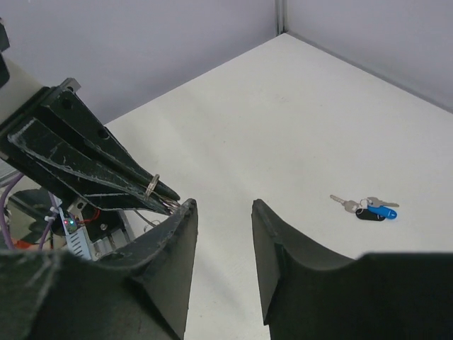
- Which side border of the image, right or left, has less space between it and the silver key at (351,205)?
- right
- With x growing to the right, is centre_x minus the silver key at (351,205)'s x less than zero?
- yes
